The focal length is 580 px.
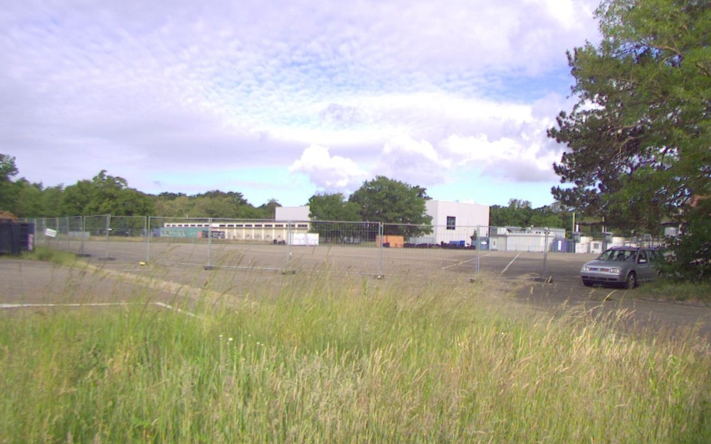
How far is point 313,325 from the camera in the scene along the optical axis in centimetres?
532

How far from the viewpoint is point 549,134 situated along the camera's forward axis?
1020 inches

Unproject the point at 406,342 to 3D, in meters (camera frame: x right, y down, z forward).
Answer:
(0.55, 1.25, 6.24)

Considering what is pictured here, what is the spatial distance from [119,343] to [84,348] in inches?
15.9

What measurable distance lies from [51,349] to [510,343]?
14.2 feet

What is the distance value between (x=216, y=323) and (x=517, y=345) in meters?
3.33

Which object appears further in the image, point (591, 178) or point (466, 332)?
point (591, 178)

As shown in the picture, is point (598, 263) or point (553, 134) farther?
point (553, 134)

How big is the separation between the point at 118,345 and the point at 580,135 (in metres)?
24.7

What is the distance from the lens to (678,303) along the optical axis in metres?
15.0

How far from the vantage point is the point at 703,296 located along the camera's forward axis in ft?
51.1

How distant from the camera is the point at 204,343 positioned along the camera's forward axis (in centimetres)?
534

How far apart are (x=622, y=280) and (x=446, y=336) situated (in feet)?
53.5

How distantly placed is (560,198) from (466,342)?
66.5ft

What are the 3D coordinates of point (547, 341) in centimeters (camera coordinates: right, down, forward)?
(197, 118, 585)

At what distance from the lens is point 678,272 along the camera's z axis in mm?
18524

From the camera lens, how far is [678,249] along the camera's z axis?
18.8 meters

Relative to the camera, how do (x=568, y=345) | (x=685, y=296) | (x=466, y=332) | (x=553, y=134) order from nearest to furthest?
1. (x=466, y=332)
2. (x=568, y=345)
3. (x=685, y=296)
4. (x=553, y=134)

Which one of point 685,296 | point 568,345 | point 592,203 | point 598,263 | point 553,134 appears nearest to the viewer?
point 568,345

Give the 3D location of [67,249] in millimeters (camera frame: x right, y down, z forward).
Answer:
(-13138, 1243, 27147)

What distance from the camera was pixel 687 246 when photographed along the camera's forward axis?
18234 mm

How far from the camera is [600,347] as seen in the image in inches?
258
